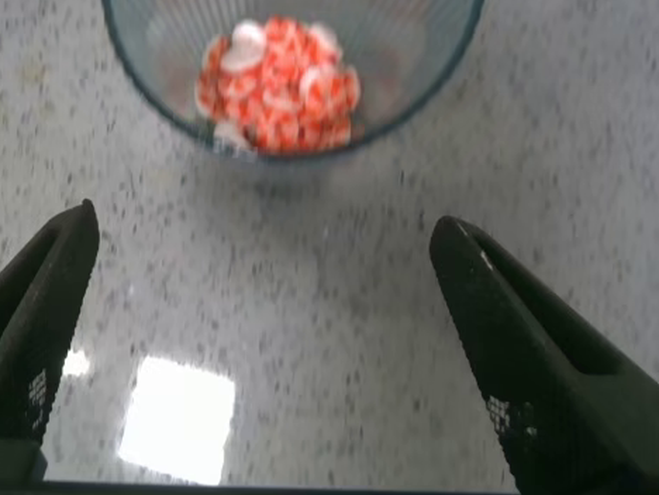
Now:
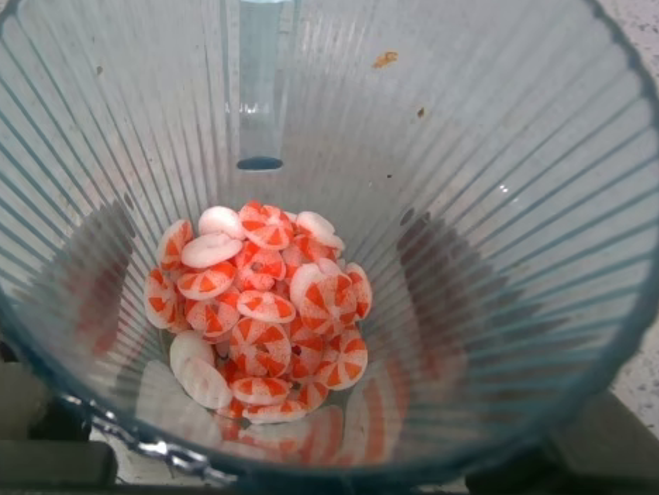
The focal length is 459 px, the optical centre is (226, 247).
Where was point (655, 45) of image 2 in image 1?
out of view
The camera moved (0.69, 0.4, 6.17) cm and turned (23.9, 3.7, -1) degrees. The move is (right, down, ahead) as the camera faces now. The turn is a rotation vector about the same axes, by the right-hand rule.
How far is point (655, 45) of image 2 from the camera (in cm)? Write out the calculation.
Match in image 1: out of view, so can't triangulate
Estimated depth ~ 19.2 cm
